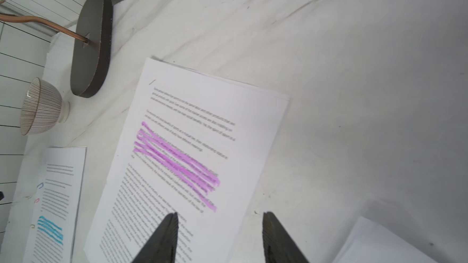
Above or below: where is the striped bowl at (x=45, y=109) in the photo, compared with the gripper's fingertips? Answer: above
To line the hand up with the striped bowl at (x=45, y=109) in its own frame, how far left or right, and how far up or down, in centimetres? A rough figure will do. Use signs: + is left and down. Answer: [+34, +5]
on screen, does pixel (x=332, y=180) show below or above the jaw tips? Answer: above
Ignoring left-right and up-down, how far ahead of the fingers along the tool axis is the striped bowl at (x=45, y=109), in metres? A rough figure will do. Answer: 0.26
